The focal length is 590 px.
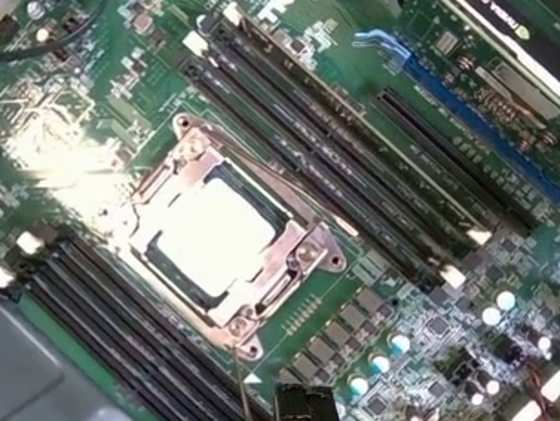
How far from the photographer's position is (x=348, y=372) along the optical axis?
26.5cm

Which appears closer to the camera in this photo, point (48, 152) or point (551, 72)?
point (551, 72)

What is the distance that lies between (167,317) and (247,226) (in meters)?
0.06

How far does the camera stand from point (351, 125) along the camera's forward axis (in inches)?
10.10

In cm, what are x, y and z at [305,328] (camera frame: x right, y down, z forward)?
(1.1, 5.3, 26.5)

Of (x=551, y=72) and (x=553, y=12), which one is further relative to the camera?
(x=553, y=12)

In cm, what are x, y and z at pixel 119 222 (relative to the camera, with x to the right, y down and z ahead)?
(-7.4, 0.6, 26.6)

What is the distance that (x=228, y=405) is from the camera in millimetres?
266

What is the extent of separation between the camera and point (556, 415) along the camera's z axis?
0.25 m

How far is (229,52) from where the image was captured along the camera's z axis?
261 millimetres

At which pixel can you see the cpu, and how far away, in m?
(220, 235), 0.259 m

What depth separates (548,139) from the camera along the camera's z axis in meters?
0.21

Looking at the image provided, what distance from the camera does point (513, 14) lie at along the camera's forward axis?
19.3cm

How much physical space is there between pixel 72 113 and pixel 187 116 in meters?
0.06

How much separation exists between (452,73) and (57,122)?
176 mm

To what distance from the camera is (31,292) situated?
266 mm

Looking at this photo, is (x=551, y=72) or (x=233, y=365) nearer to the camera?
(x=551, y=72)

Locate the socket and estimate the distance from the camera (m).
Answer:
(293, 255), 0.261 m

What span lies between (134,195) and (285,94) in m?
0.08
